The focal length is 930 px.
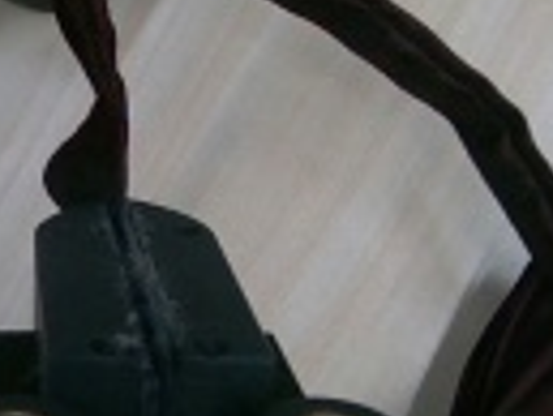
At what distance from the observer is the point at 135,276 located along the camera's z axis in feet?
0.319

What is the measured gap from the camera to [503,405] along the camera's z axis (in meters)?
0.194

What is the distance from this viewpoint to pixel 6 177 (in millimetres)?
213

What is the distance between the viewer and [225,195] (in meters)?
0.220

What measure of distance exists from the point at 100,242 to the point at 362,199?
12.3 centimetres

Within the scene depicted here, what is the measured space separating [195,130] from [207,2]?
34mm

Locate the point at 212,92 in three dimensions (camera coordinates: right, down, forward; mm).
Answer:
(-16, -28, 227)

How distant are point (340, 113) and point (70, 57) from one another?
0.215ft

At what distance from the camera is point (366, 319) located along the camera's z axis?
21.8 cm

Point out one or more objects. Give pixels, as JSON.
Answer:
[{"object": "strap", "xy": [323, 10]}]

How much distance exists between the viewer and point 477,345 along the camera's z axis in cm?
21.4

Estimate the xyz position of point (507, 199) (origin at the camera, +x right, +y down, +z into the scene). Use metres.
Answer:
(0.044, -0.002, 0.202)

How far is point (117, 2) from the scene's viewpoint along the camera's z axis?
229mm

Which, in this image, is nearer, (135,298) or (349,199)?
(135,298)

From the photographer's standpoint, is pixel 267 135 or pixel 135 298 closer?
pixel 135 298

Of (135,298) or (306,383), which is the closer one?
(135,298)

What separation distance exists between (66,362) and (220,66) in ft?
0.514

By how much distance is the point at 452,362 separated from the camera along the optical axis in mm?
219
